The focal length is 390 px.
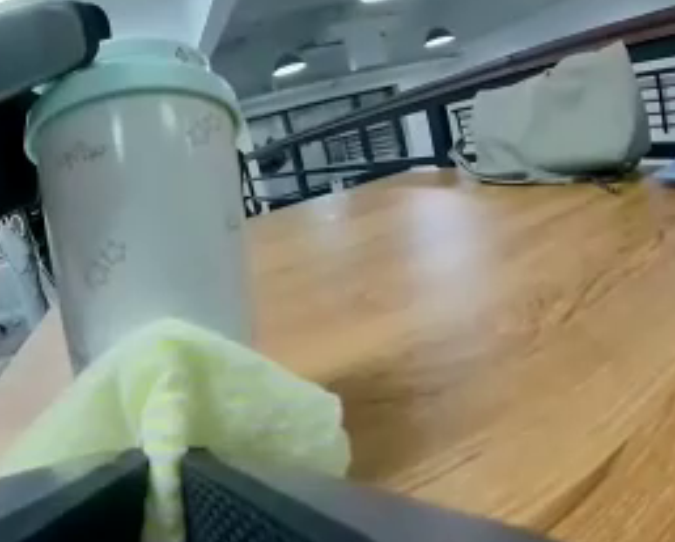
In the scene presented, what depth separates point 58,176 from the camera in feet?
0.356

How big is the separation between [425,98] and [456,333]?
1.122 meters

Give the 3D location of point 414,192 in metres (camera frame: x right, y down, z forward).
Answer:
(0.164, -0.160, 0.866)

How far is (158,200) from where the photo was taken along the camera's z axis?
0.118m

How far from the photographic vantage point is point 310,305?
39.8 cm

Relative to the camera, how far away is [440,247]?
48.5 cm

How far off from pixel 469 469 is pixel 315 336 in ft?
0.571

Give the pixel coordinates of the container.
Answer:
(142, 242)

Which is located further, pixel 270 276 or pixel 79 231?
pixel 270 276

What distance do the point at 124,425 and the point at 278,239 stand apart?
2.030ft

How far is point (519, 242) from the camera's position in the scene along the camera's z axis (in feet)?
1.471

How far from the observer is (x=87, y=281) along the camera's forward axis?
0.370ft

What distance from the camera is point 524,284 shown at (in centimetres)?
35.3

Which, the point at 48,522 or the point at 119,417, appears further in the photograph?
the point at 119,417

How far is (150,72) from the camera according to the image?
0.373ft

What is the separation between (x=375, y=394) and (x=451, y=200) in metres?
0.533

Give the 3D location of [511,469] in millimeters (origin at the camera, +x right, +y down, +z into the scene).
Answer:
(83, 87, 179)

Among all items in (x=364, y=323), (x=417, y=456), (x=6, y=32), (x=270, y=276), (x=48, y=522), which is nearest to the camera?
(x=48, y=522)
